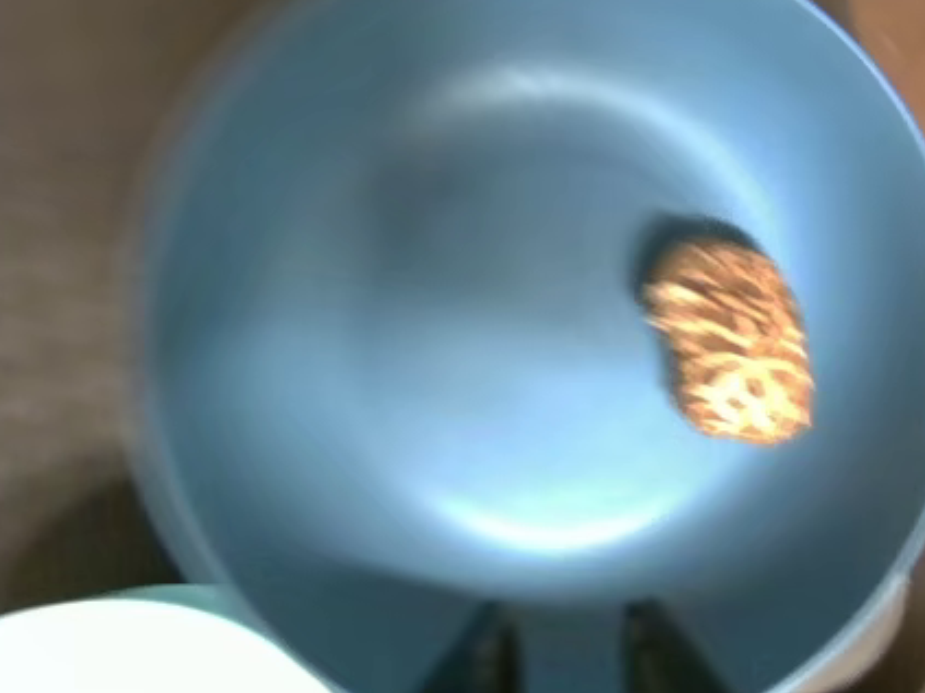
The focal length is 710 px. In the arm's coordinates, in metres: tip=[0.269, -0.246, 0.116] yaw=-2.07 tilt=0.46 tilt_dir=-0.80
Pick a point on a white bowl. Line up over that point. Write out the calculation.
White bowl: pixel (62, 689)
Going straight down, the gripper lands at: (508, 486)
Offset right in the picture ≈ -0.108 m
Offset up in the picture ≈ -0.042 m
Picture right, in the arm's axes = (cos(yaw), sin(yaw)) = (cos(-2.07), sin(-2.07)) = (-0.479, -0.878)
Picture up, in the arm's axes = (-sin(yaw), cos(yaw)) = (0.878, -0.479)
Move = offset right * picture right + offset up * picture up = -0.108 * (-0.479, -0.878) + (-0.042) * (0.878, -0.479) = (0.015, 0.115) m
New position = tip + move = (0.269, -0.246) + (0.015, 0.115) = (0.284, -0.131) m
Distance to move = sqrt(0.015^2 + 0.115^2) = 0.116 m
Lined up before the move (within 0.02 m)? 0.116 >= 0.02, so no
